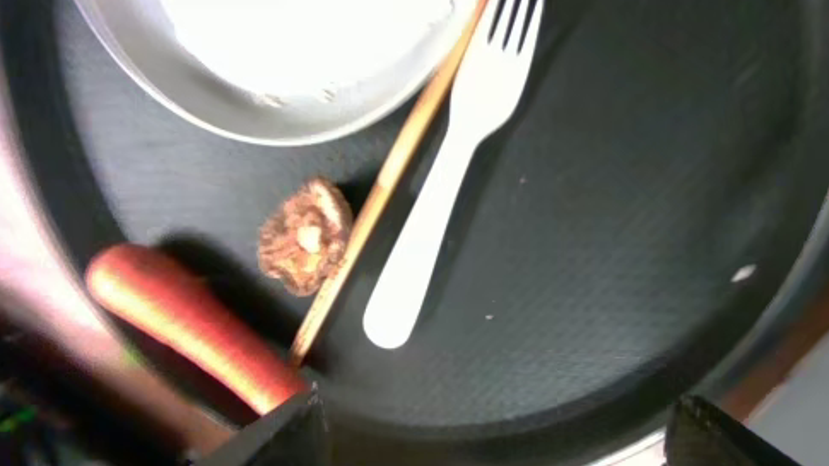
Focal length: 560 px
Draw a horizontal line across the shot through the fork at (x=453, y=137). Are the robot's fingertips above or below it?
below
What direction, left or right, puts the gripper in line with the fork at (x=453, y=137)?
left
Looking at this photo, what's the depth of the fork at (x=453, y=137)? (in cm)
21.6 centimeters
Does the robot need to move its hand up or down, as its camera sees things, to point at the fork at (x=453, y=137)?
up
